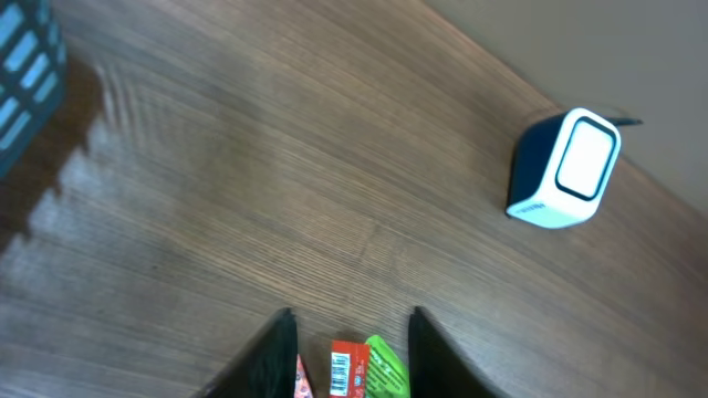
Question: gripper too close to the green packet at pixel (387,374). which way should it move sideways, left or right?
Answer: left

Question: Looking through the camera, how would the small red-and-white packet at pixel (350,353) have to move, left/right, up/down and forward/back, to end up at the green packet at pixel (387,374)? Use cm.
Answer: 3 to the right; 2 down; 1 forward

